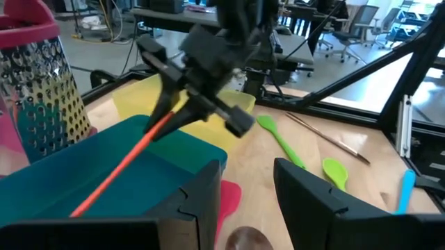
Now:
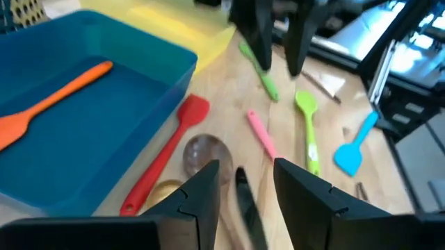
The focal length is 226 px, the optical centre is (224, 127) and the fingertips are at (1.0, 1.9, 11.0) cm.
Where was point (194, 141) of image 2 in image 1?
[234, 240]
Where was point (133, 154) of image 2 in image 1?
out of view
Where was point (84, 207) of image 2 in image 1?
out of view
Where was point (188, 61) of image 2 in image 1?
[219, 157]
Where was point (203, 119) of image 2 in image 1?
[237, 207]
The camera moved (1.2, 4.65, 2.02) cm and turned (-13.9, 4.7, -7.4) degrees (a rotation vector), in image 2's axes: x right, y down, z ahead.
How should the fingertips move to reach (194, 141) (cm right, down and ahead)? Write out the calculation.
Match in image 1: (234, 240)
Lens distortion: small
With the camera's turn undone = (234, 240) rotated by (13.9, -4.7, 7.4) degrees = (205, 177)
Disparity in y = 177 - 141 = 36 px
Pixels from centre = 177 - 127 = 50 px
Depth = (focal length × move down - pixels from centre × move ahead) / disparity = (226 × 4.65 - 50 × 2.02) / 36 = (1050.9 - 101) / 36 = 949.9 / 36 = 26.4 cm
Right of the camera = (x - centre x) × depth / focal length = (194 - 224) × 26.4 / 226 = -3.5 cm
Down from the camera = (y - centre y) × depth / focal length = (141 - 127) × 26.4 / 226 = 1.6 cm
From the fingertips = (right, down, depth) - fingertips = (-3.5, 1.6, 26.4) - (1.0, 1.9, 11.0) = (-4.5, -0.3, 15.4) cm
Between the fingers? no
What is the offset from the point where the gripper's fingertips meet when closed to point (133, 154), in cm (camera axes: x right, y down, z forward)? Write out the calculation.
Match in image 1: out of view, so can't triangulate
Estimated depth ≈ 24.2 cm
Right of the camera = (x - centre x) × depth / focal length = (133 - 224) × 24.2 / 226 = -9.7 cm
Down from the camera = (y - centre y) × depth / focal length = (154 - 127) × 24.2 / 226 = 2.9 cm
From the fingertips = (right, down, depth) - fingertips = (-9.7, 2.9, 24.2) - (1.0, 1.9, 11.0) = (-10.7, 1.0, 13.2) cm
Between the fingers? no
